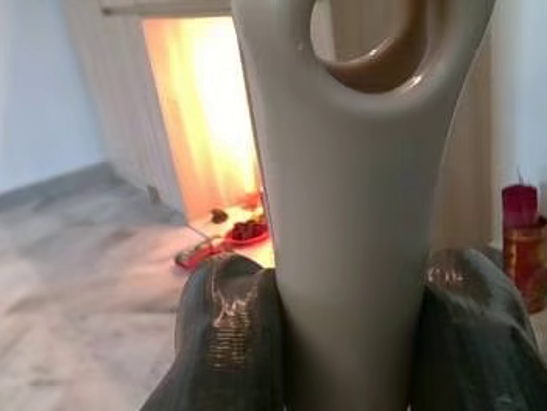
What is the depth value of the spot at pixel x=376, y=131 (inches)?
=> The camera is 2.6 in from the spot at pixel x=376, y=131.
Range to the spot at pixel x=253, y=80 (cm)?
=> I'd say 7.0 cm.
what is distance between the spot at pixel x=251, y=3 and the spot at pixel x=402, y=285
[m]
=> Just about 0.037 m.
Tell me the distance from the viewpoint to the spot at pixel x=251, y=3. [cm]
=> The spot at pixel x=251, y=3 sits about 6.5 cm away.
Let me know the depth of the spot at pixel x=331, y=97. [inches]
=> Estimated at 2.6 in.
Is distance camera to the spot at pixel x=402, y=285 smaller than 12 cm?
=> yes
